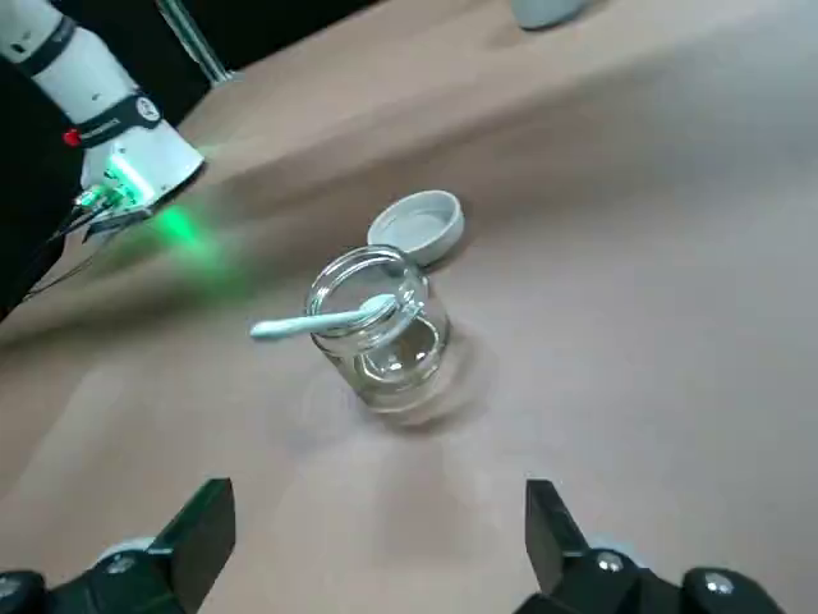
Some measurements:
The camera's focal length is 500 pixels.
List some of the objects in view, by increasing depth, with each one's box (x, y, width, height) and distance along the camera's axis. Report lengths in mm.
- white plastic spoon: [249, 294, 146, 46]; 282 mm
- clear glass jar: [305, 246, 145, 166]; 298 mm
- white jar lid: [367, 189, 97, 77]; 435 mm

